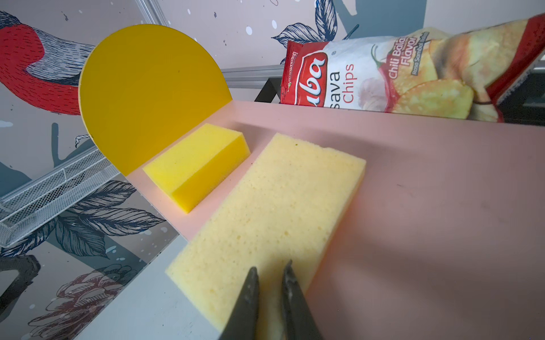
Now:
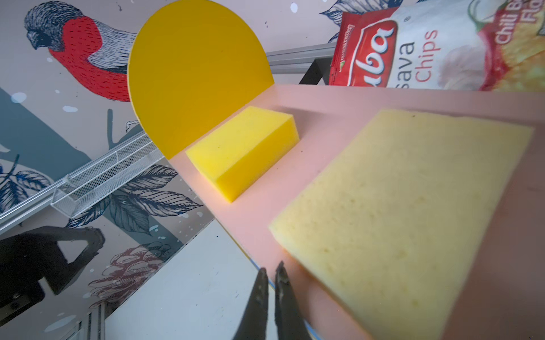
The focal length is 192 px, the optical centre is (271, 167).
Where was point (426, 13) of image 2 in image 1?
[346, 50]
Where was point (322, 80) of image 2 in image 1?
[277, 96]
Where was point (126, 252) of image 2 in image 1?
[77, 279]
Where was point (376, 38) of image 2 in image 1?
[313, 66]
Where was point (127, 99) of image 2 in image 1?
[76, 112]
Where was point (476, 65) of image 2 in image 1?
[380, 92]
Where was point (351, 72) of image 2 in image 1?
[296, 92]
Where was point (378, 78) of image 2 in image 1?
[317, 98]
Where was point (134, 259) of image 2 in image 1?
[87, 287]
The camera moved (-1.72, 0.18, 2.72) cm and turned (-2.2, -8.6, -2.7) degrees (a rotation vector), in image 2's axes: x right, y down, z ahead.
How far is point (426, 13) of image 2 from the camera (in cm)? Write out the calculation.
In image 1: (346, 50)
Lens distortion: small, but non-square pixels can throw off triangulation
Depth by eye ≈ 18.0 cm
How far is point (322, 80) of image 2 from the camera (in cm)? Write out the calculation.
In image 1: (277, 96)
Lens distortion: small
Corrected for the turn = (277, 96) rotated by (2.2, 8.6, 2.7) degrees = (310, 87)
Parallax in x = 310 − 322 = -12 px
Pixels from centre = 310 − 271 = 39 px
Depth = (focal length × move right − pixels from centre × move ahead) ÷ parallax = (192 × (-1.72) − 39 × 2.72) ÷ (-12) = (-330.24 − 106.08) ÷ (-12) = -436.32 ÷ (-12) = 36.4 cm
